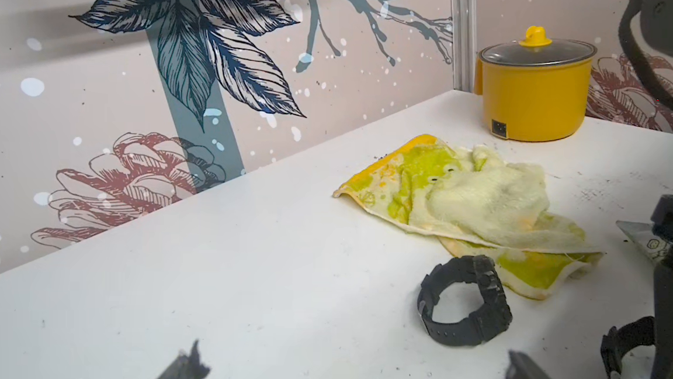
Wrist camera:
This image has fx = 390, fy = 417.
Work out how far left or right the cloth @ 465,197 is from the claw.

right by 0.146 m

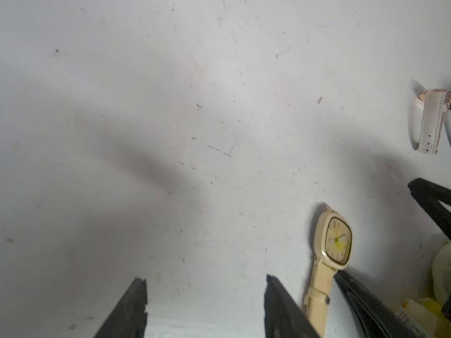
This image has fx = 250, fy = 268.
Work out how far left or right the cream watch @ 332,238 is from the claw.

right by 0.090 m

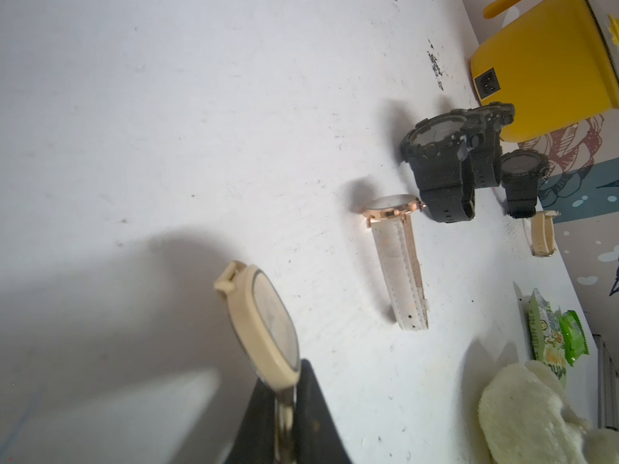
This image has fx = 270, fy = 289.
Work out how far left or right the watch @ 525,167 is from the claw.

right by 0.283 m

